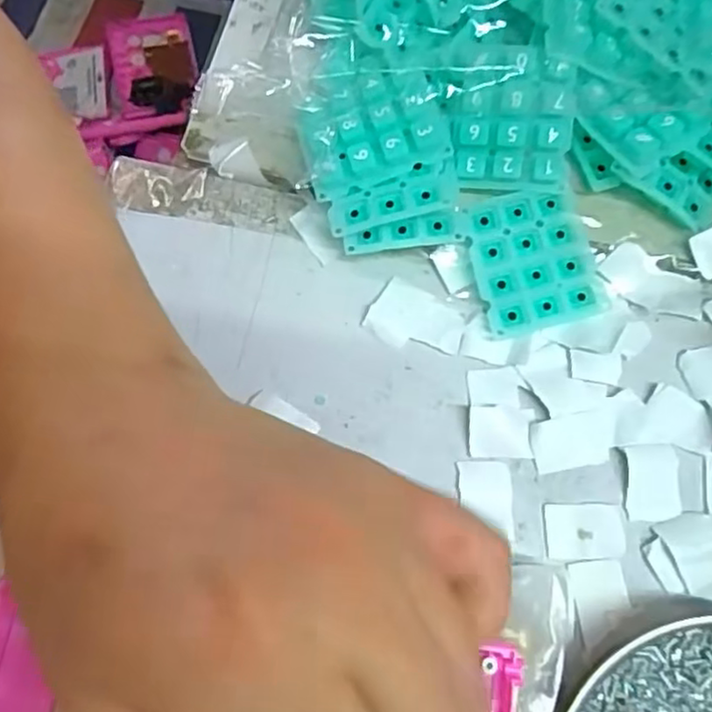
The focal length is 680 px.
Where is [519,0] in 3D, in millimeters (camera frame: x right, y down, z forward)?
(72, -157, 293)

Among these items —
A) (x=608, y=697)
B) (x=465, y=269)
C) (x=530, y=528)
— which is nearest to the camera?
(x=608, y=697)

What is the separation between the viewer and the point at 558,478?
0.276 metres

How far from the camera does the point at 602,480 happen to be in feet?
0.903

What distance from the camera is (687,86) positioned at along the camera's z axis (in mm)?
277

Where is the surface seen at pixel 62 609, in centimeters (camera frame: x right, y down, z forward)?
(-5.5, 4.8, 12.9)

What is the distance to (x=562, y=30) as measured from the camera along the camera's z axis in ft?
0.907

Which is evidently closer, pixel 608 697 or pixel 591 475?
pixel 608 697

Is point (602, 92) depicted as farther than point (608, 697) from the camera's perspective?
Yes

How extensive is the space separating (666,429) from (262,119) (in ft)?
0.710

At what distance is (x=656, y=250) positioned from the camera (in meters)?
0.301

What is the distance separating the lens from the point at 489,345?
0.951 ft

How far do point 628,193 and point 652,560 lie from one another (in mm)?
155

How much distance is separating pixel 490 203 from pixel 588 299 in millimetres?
58

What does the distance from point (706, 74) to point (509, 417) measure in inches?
6.30

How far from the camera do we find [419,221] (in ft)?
0.943

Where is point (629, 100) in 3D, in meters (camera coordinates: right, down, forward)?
(0.115, -0.108, 0.285)

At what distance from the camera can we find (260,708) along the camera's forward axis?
4.37 inches

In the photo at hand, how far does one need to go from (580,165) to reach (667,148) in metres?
0.036

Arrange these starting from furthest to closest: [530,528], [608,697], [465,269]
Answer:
[465,269], [530,528], [608,697]

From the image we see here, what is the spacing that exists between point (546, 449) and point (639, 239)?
104 mm

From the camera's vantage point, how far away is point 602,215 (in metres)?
0.303
